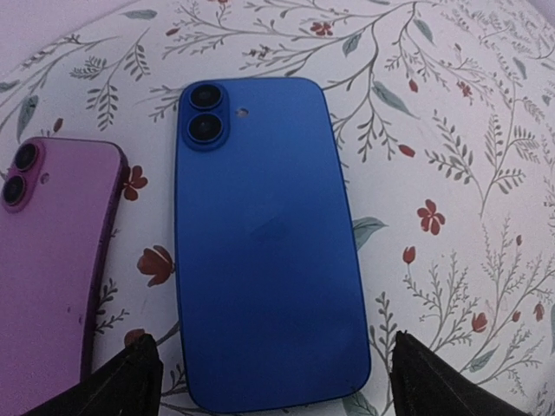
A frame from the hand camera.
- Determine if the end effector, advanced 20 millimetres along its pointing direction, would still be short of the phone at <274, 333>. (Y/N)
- N.
